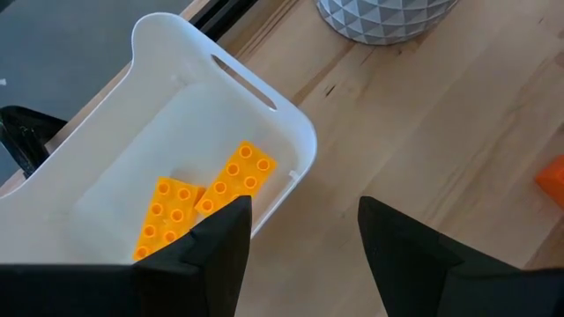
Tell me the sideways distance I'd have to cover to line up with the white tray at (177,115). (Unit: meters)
left by 0.101 m
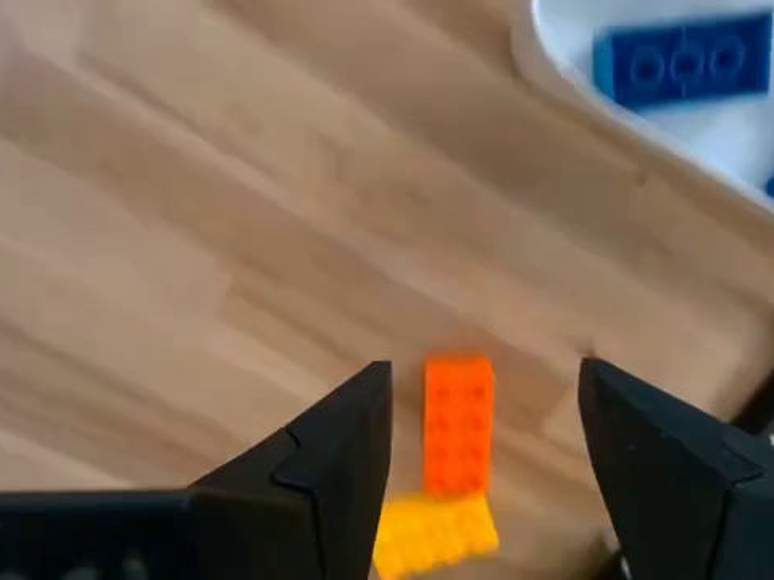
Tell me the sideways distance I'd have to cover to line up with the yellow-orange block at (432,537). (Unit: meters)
left by 0.015 m
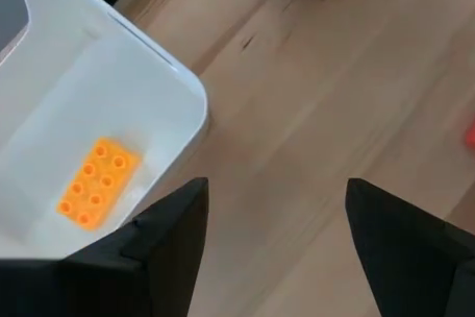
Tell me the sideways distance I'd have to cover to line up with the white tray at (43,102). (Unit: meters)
left by 0.181 m
